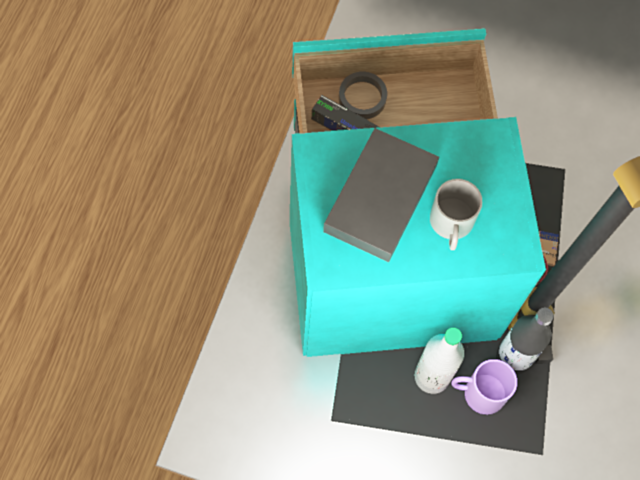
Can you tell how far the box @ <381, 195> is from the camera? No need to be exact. about 197 cm
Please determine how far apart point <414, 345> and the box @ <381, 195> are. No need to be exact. about 49 cm
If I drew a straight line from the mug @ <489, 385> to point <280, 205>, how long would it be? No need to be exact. about 61 cm
